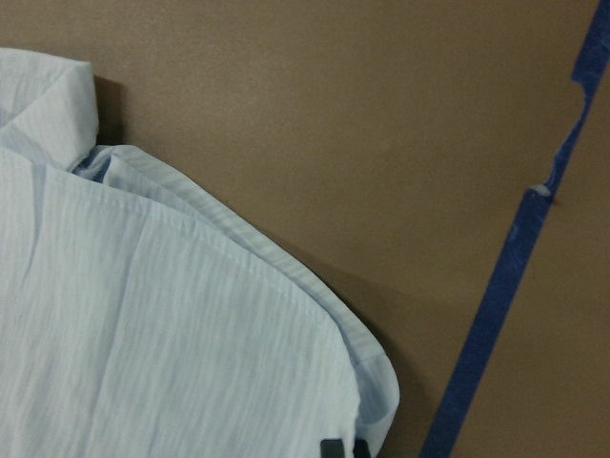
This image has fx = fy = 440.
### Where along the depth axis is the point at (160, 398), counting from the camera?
19.7 centimeters.

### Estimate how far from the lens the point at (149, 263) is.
19.9 centimeters.

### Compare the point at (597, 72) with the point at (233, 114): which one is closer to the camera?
The point at (597, 72).

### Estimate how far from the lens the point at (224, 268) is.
19.2 centimeters.

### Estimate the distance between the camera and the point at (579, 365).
15.8 centimeters.

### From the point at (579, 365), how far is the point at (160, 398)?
17.0 centimeters.

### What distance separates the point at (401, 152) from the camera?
17.7 centimeters.

